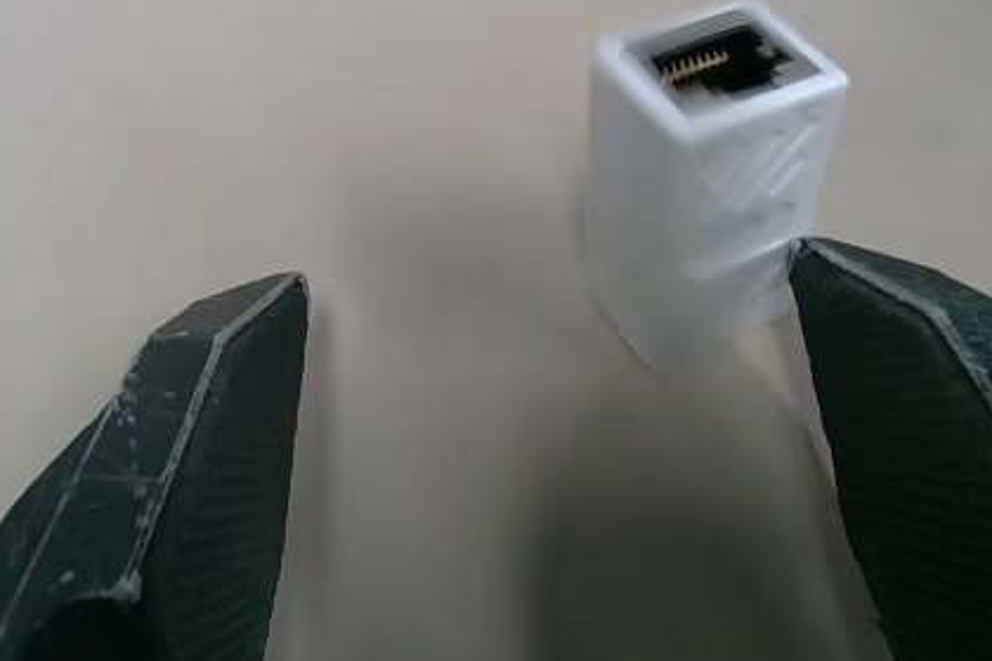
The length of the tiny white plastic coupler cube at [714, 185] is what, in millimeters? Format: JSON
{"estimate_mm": 39}

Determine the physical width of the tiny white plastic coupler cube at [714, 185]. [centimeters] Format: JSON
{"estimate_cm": 2.4}

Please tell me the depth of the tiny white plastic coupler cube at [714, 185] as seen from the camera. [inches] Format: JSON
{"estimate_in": 3.5}

